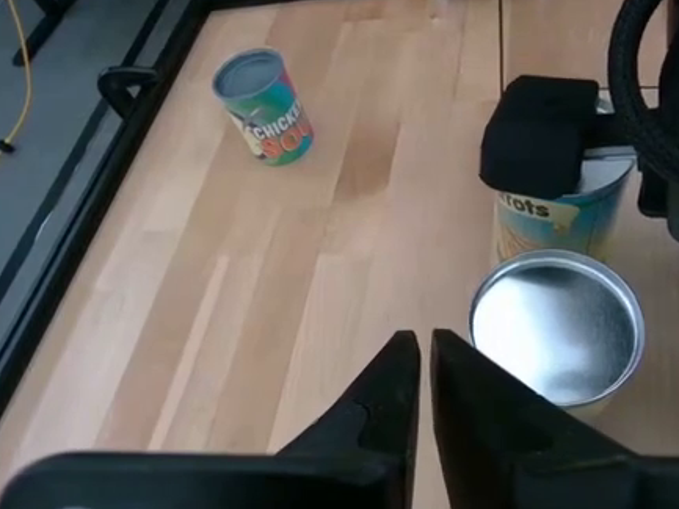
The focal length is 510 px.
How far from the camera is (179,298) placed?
449mm

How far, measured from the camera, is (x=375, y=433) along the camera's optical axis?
6.2 cm

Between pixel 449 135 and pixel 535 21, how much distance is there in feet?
0.56

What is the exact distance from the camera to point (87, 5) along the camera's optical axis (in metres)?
2.99

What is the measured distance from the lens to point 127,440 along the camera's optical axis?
0.39m

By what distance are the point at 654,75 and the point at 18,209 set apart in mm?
2355

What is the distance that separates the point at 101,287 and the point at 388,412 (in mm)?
472

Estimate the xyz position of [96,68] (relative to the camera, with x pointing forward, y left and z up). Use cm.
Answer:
(258.8, 119.6, 92.2)

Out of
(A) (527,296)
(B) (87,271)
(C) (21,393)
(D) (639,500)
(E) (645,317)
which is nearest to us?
(D) (639,500)

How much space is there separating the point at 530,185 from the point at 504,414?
0.536ft

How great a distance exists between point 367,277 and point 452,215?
0.286 feet

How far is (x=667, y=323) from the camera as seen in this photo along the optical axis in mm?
278

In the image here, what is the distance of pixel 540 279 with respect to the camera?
213mm

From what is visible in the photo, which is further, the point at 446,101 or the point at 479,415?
the point at 446,101

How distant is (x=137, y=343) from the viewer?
43.6 centimetres

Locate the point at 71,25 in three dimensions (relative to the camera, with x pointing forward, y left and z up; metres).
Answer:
(2.905, 1.478, 1.267)

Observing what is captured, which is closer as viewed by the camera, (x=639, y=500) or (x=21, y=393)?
(x=639, y=500)

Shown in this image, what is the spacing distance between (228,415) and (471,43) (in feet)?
1.39

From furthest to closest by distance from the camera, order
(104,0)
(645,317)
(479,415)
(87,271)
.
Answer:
(104,0), (87,271), (645,317), (479,415)

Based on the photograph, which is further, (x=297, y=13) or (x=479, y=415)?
(x=297, y=13)

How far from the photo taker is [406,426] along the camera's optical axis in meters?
0.07

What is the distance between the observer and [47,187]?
218.8 cm

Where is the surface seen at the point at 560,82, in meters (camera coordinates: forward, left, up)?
(0.230, -0.103, 0.080)
